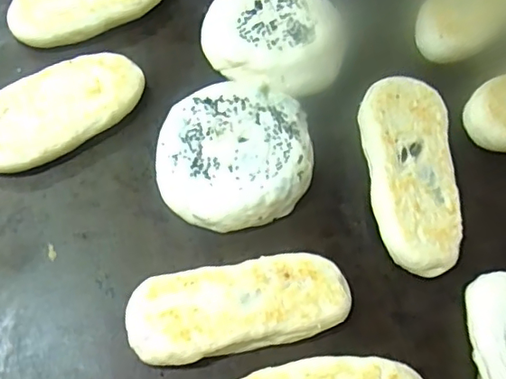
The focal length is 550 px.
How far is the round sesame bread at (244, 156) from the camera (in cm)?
42.2
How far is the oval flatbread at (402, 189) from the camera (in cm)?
41.9
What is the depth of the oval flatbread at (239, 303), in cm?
37.7
